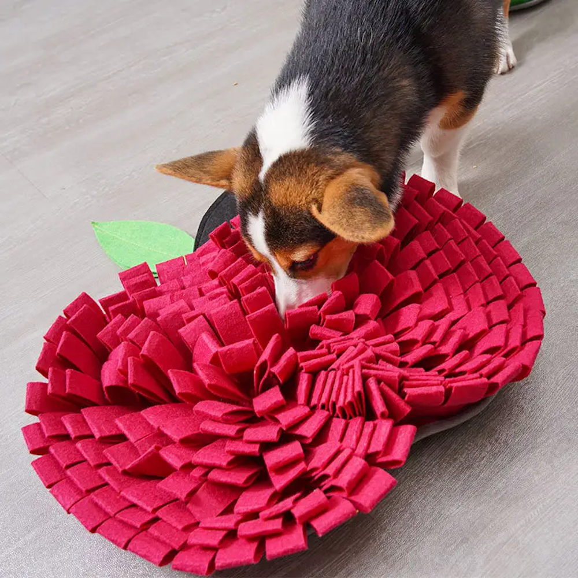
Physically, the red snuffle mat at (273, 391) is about 47.0 centimeters in length.
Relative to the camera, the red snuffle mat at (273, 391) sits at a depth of 95.7 centimeters.
